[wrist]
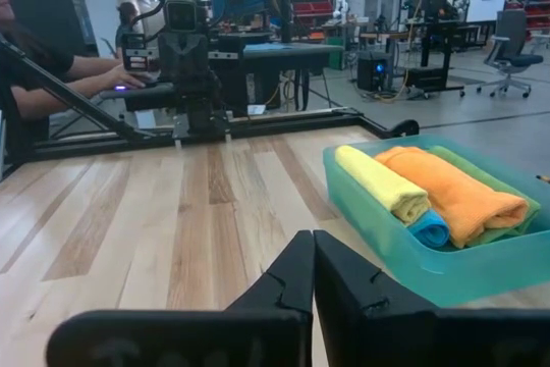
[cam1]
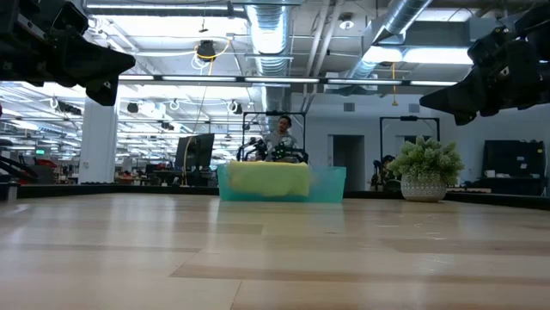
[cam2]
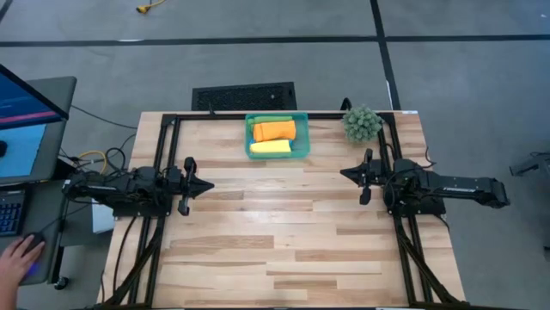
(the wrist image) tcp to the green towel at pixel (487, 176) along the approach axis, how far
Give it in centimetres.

27.5 cm

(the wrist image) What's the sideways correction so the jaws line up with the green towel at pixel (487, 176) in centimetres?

right 23.7 cm

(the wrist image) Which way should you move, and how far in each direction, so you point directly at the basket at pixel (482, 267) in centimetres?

right 16.0 cm and down 10.7 cm

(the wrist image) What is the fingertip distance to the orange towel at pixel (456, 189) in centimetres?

31.9 cm

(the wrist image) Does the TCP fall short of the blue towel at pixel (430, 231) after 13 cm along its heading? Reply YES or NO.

YES

